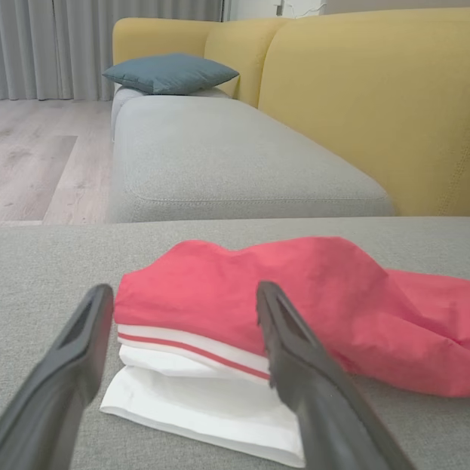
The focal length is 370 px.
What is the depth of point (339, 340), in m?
0.222
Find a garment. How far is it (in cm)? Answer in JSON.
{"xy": [452, 337], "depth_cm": 25.3}
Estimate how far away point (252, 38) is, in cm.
164.8
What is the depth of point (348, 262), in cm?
25.2
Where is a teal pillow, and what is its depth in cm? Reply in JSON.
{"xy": [173, 73], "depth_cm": 161.5}
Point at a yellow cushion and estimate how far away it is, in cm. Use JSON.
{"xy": [456, 97], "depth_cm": 63.7}
